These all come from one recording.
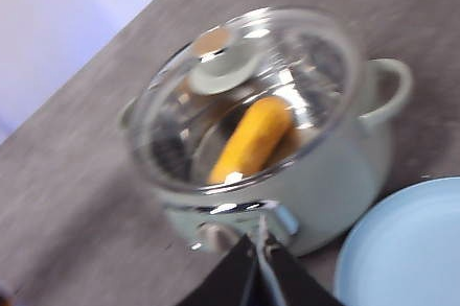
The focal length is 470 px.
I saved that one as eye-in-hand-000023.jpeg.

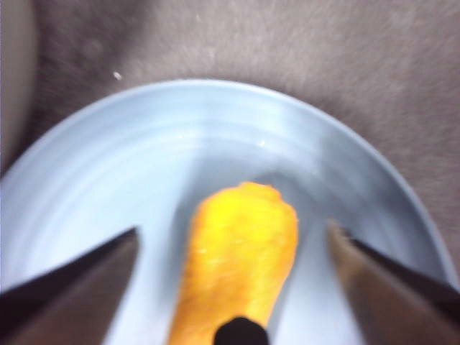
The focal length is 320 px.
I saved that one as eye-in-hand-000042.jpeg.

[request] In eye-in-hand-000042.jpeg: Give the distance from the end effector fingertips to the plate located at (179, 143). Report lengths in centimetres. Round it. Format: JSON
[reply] {"estimate_cm": 5}
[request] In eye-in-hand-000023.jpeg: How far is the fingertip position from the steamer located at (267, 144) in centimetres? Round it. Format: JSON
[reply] {"estimate_cm": 35}
